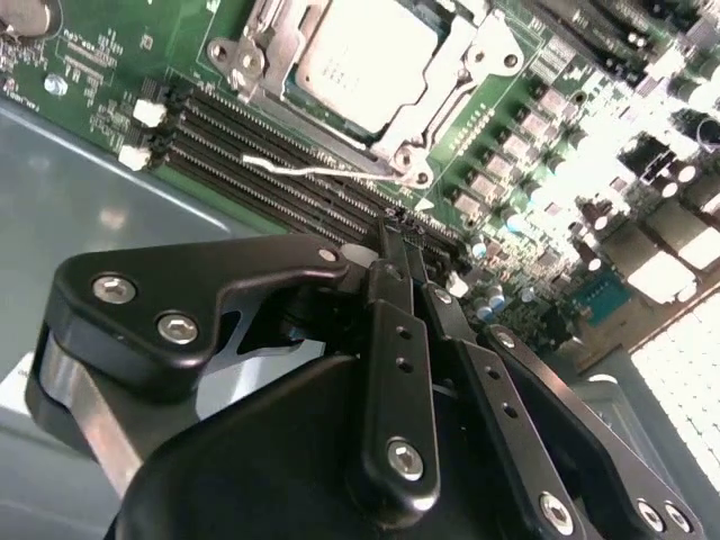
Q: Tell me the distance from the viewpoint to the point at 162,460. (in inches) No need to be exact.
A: Looks like 2 inches.
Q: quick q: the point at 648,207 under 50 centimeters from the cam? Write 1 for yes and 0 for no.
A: 1
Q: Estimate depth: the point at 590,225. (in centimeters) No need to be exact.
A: Looks like 20 centimeters.
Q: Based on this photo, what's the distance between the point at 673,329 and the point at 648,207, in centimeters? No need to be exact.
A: About 5 centimeters, straight-line.
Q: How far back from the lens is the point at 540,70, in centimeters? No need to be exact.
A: The depth is 17 centimeters.
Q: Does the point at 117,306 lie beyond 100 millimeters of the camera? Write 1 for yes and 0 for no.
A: 0
